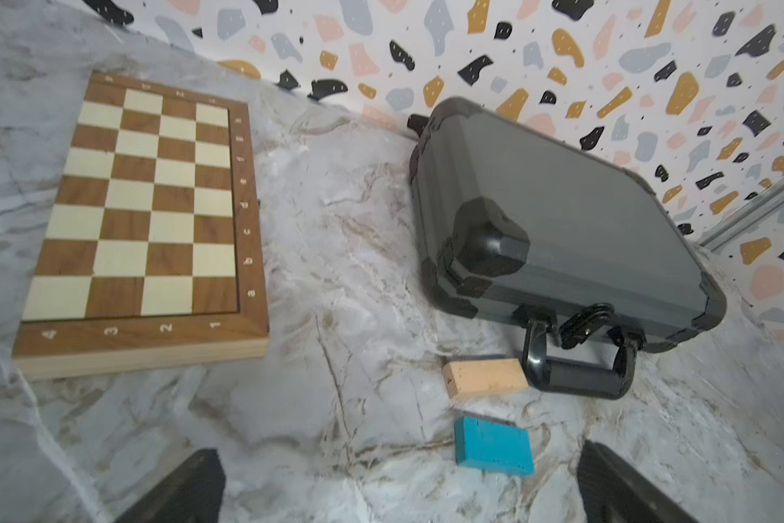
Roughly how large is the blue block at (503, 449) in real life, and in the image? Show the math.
Physical span ~ 6.2 cm
Opposite edges: (455, 439), (532, 455)
Span in pixels = sqrt((532 - 455)**2 + (455 - 439)**2) = 79 px
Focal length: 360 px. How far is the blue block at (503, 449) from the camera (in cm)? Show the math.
Distance from the camera = focal length * physical span / span in pixels = 360 * 6.2 / 79 = 28.3 cm
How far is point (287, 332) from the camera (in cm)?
27.2
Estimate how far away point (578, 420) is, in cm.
33.6
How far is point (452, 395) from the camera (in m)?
0.292
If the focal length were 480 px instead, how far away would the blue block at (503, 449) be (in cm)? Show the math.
Distance from the camera = focal length * physical span / span in pixels = 480 * 6.2 / 79 = 37.7 cm
